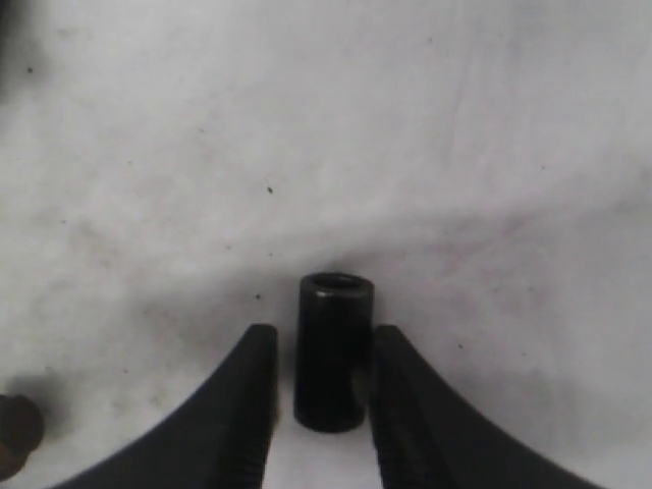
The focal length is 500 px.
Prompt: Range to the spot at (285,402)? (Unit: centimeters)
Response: 13.3 centimeters.

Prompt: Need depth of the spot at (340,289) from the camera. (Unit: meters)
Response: 0.116 meters.

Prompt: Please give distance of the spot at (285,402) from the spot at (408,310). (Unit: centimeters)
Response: 4.1 centimeters.

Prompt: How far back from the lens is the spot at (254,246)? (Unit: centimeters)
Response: 12.6 centimeters.

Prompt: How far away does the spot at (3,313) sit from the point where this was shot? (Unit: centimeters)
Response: 12.6 centimeters.

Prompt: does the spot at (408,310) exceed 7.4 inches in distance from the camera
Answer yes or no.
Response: No.

